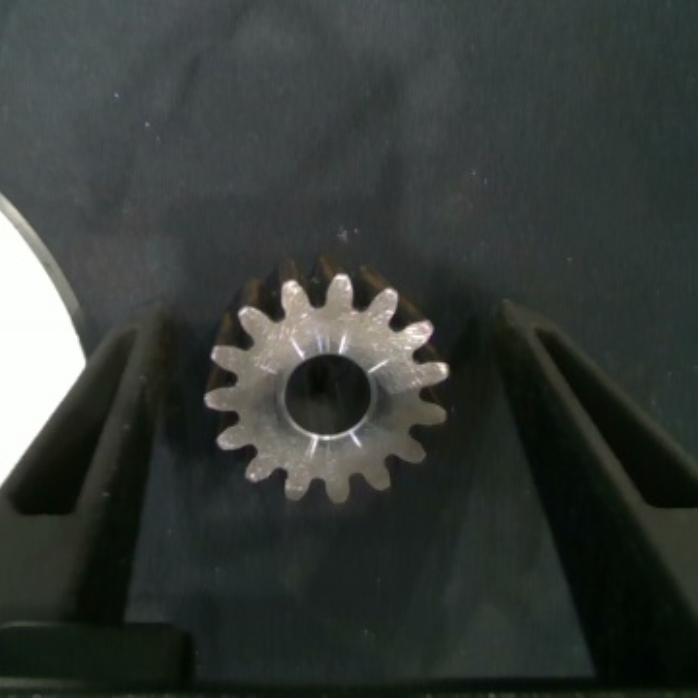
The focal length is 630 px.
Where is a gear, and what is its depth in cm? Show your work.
Location: (334, 340)
Endpoints: (234, 382), (424, 391)
Size in the image = √((424 − 234)² + (391 − 382)²) = 190 px
Actual size ≈ 3.2 cm
Depth = focal length × actual size ÷ size in the image = 630 × 3.2 ÷ 190 = 10.6 cm
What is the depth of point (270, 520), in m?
0.144
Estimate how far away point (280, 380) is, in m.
0.107
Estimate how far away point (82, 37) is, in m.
0.114
